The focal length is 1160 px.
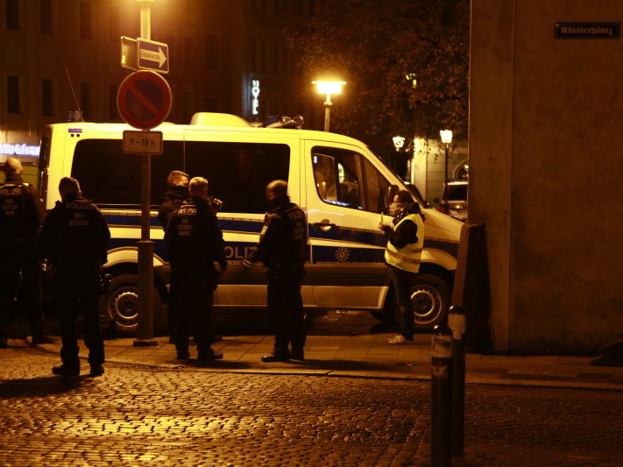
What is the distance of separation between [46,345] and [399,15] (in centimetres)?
1759

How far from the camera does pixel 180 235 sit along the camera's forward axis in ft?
34.6

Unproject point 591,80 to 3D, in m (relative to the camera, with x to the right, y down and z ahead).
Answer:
(2.62, -1.43, 10.79)

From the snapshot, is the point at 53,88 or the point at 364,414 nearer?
the point at 364,414

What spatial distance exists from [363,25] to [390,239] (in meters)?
16.8

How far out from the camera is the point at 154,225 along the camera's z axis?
41.2 feet

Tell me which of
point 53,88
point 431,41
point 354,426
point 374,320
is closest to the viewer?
point 354,426

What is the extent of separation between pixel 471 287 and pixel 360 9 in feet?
60.0

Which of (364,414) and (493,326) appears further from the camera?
(493,326)

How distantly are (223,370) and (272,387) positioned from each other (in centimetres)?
107

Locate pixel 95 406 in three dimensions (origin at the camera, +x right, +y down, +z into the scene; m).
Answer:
(-1.50, 1.21, 8.10)

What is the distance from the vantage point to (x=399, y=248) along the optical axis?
11.9m

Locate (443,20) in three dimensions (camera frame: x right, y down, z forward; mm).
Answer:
(3061, -4927, 26810)

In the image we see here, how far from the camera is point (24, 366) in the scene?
10124 mm

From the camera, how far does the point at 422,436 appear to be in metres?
7.24

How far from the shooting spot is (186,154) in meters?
12.7

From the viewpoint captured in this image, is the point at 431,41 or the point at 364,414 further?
the point at 431,41

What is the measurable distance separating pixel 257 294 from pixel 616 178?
403 cm

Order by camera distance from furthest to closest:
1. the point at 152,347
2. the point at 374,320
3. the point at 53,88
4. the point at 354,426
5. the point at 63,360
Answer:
the point at 53,88 → the point at 374,320 → the point at 152,347 → the point at 63,360 → the point at 354,426

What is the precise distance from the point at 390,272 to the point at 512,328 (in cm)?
205

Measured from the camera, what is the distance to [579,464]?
6510mm

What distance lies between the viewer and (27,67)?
46699 millimetres

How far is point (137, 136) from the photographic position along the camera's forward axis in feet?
36.9
